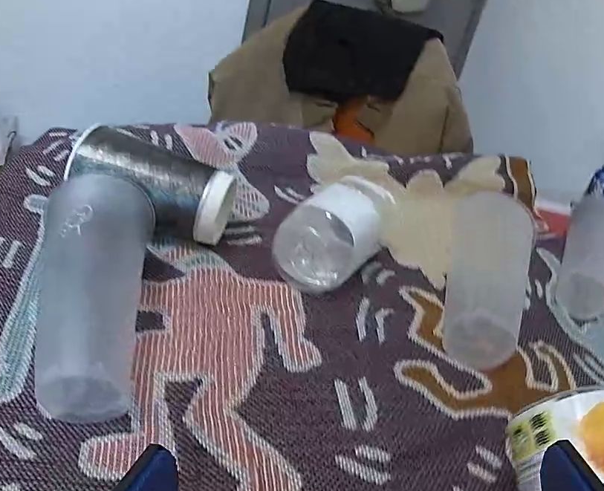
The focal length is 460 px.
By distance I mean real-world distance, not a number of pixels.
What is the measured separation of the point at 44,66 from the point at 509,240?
1.737 m

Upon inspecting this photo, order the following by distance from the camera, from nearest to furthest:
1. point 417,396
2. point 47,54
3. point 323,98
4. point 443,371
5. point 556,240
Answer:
1. point 417,396
2. point 443,371
3. point 556,240
4. point 323,98
5. point 47,54

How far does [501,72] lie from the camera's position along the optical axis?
4.954 feet

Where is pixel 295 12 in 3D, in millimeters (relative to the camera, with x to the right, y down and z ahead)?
(-30, -563, 1001)

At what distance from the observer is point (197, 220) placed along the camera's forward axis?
355mm

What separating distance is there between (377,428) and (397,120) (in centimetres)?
78.0

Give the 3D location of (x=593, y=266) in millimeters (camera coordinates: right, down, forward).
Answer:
(291, 12, 394)

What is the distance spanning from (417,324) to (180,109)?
1.586m

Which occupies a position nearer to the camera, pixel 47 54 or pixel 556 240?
pixel 556 240

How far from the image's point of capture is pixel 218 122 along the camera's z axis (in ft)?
1.732

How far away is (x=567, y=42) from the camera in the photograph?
1177 mm

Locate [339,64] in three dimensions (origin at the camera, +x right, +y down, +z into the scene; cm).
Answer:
(7.2, -40.4, 95.5)

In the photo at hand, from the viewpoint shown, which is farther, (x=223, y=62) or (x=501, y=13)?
(x=501, y=13)

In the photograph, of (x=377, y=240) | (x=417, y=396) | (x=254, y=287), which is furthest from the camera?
(x=377, y=240)

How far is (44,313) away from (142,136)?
0.294 m

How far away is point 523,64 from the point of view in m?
1.391

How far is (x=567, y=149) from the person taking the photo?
1.194 m

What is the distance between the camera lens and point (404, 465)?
0.243m

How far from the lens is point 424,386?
298mm

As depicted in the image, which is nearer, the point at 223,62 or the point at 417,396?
the point at 417,396

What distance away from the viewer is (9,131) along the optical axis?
1524 millimetres

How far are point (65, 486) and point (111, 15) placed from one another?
1661 millimetres

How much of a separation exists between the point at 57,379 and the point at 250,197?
0.984 ft
